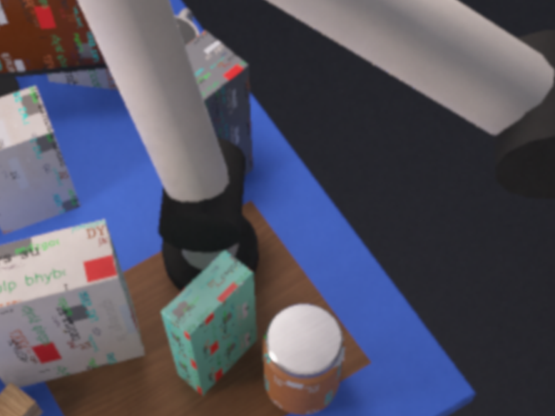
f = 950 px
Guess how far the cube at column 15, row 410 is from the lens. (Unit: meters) 0.968 metres
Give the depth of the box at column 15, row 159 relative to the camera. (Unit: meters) 1.009 metres
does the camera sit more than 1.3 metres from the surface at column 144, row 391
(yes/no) no
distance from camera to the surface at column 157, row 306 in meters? 1.066 metres
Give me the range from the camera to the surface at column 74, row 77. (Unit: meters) 1.210 metres
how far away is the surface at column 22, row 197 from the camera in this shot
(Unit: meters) 1.069 metres
